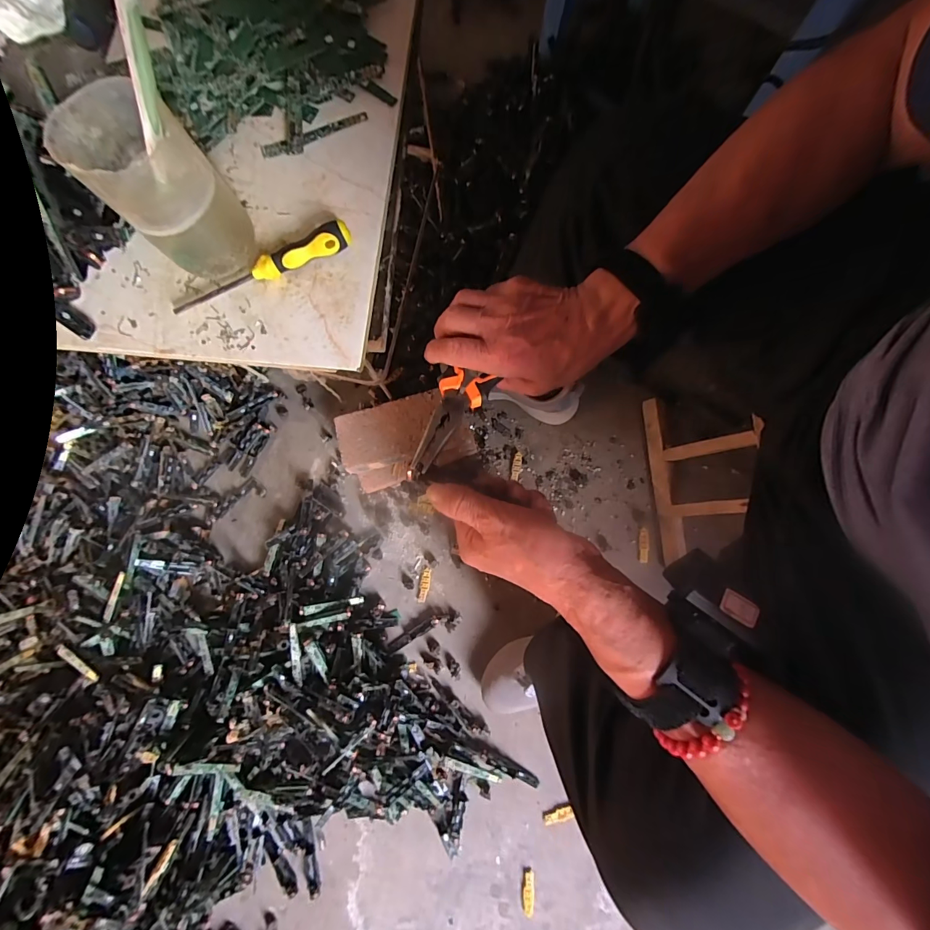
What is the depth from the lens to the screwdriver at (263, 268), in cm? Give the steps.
Edges: (175, 313), (347, 228)
Real span across the view ≈ 16.0 cm
Apparent span = √((347 - 175)² + (313 - 228)²) = 192 px
Focal length ≈ 400 px
Depth = focal length × real span / apparent span = 400 × 16.0 / 192 = 33.3 cm
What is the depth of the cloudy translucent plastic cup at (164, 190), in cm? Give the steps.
Edges: (65, 99), (254, 262)
Real span across the view ≈ 18.7 cm
Apparent span = √((254 - 65)² + (262 - 99)²) = 250 px
Depth = focal length × real span / apparent span = 400 × 18.7 / 250 = 29.9 cm
